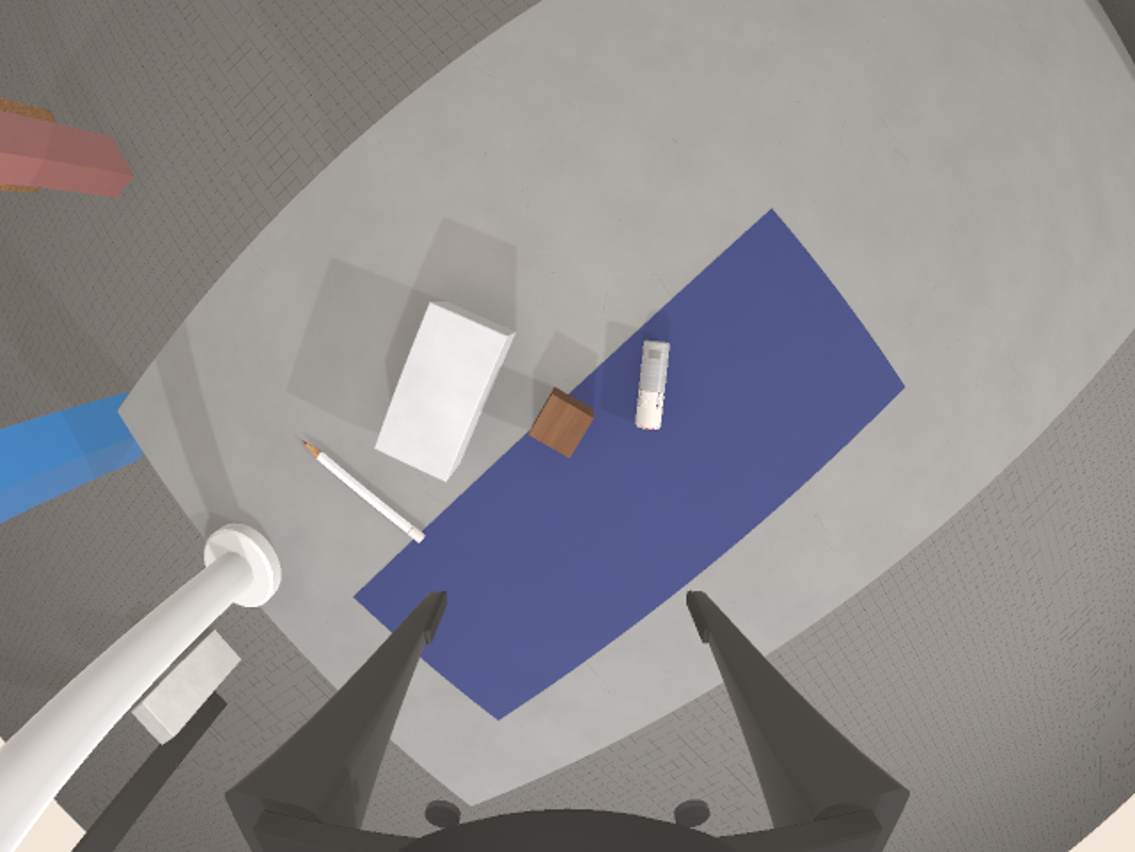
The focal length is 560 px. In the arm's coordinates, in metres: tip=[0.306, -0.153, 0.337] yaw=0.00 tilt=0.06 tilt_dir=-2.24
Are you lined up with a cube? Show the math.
Cube: at (563, 423)
Going straight down, the gripper lands at: (578, 422)
Error right in the image ≈ -0.011 m
Error up in the image ≈ -0.001 m
Image right, in the arm's axes = (cos(yaw), sin(yaw)) = (cos(0.00), sin(0.00)) = (1.000, 0.000)
Image up, in the arm's axes = (-sin(yaw), cos(yaw)) = (0.000, 1.000)
Move = error right * image right + error up * image up = -0.011 * (1.000, 0.000) + (-0.001) * (0.000, 1.000) = (-0.011, -0.001) m
Goal = tip + move = (0.306, -0.153) + (-0.011, -0.001) = (0.295, -0.154) m
Distance to move = sqrt((-0.011)^2 + (-0.001)^2) = 0.011 m
Lined up (within 0.02 m)? 0.011 < 0.02, so yes
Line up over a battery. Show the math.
Battery: at (651, 384)
Going straight down, the gripper lands at: (578, 422)
Error right in the image ≈ 0.058 m
Error up in the image ≈ 0.027 m
Image right, in the arm's axes = (cos(yaw), sin(yaw)) = (cos(0.00), sin(0.00)) = (1.000, 0.000)
Image up, in the arm's axes = (-sin(yaw), cos(yaw)) = (0.000, 1.000)
Move = error right * image right + error up * image up = 0.058 * (1.000, 0.000) + 0.027 * (0.000, 1.000) = (0.058, 0.027) m
Goal = tip + move = (0.306, -0.153) + (0.058, 0.027) = (0.364, -0.126) m
Distance to move = sqrt(0.058^2 + 0.027^2) = 0.064 m
Lined up already (within 0.02 m)? 0.064 >= 0.02, so no
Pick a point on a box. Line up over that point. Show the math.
Box: at (444, 389)
Going straight down, the gripper lands at: (578, 422)
Error right in the image ≈ -0.100 m
Error up in the image ≈ 0.028 m
Image right, in the arm's axes = (cos(yaw), sin(yaw)) = (cos(0.00), sin(0.00)) = (1.000, 0.000)
Image up, in the arm's axes = (-sin(yaw), cos(yaw)) = (0.000, 1.000)
Move = error right * image right + error up * image up = -0.100 * (1.000, 0.000) + 0.028 * (0.000, 1.000) = (-0.100, 0.028) m
Goal = tip + move = (0.306, -0.153) + (-0.100, 0.028) = (0.206, -0.125) m
Distance to move = sqrt((-0.100)^2 + 0.028^2) = 0.104 m
Lined up already (within 0.02 m)? 0.104 >= 0.02, so no
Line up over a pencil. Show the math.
Pencil: at (366, 494)
Going straight down, the gripper lands at: (578, 422)
Error right in the image ≈ -0.191 m
Error up in the image ≈ -0.073 m
Image right, in the arm's axes = (cos(yaw), sin(yaw)) = (cos(0.00), sin(0.00)) = (1.000, 0.000)
Image up, in the arm's axes = (-sin(yaw), cos(yaw)) = (0.000, 1.000)
Move = error right * image right + error up * image up = -0.191 * (1.000, 0.000) + (-0.073) * (0.000, 1.000) = (-0.191, -0.073) m
Goal = tip + move = (0.306, -0.153) + (-0.191, -0.073) = (0.115, -0.226) m
Distance to move = sqrt((-0.191)^2 + (-0.073)^2) = 0.204 m
Lined up already (within 0.02 m)? 0.204 >= 0.02, so no
